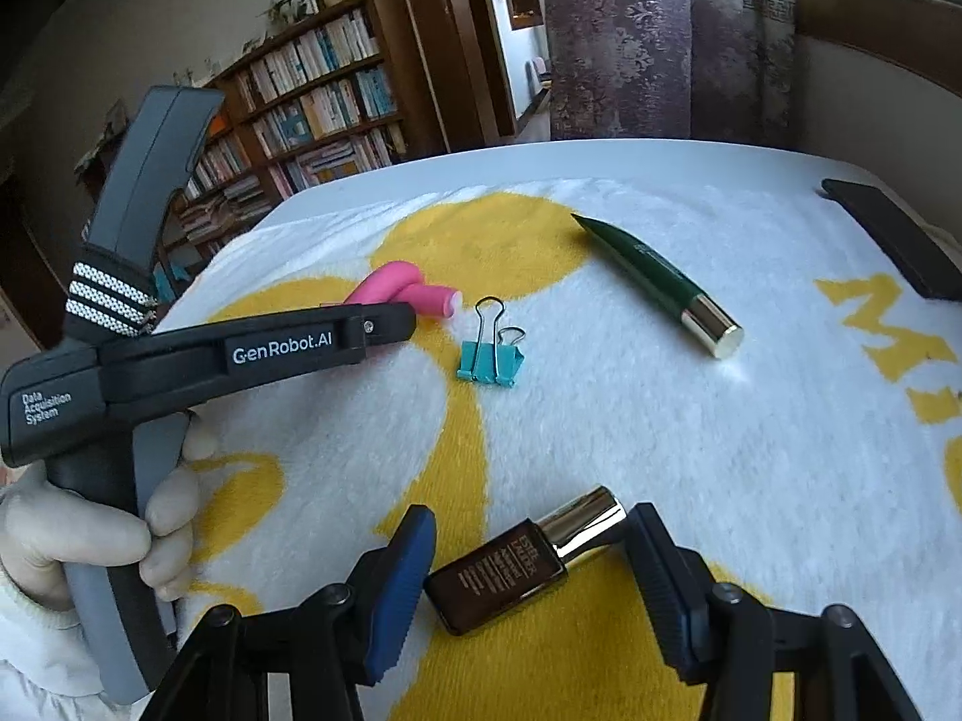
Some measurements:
Q1. If you scatter-plot the objects' pixel coordinates on matplotlib's default y-up axes without inverting them, which of the teal binder clip or the gold cap at (580, 525) is plotted higher?
[1] the teal binder clip [2] the gold cap
A1. [2]

Q2. Moving straight at a fixed speed, which of the gold cap at (580, 525) or the teal binder clip would take the camera more seconds to touch?
[1] the gold cap [2] the teal binder clip
A2. [2]

